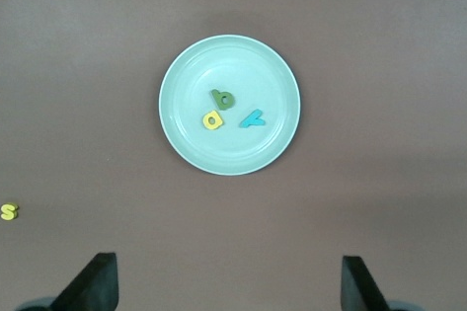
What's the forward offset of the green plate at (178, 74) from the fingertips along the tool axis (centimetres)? 39.0 centimetres.
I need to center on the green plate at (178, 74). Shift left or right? Left.
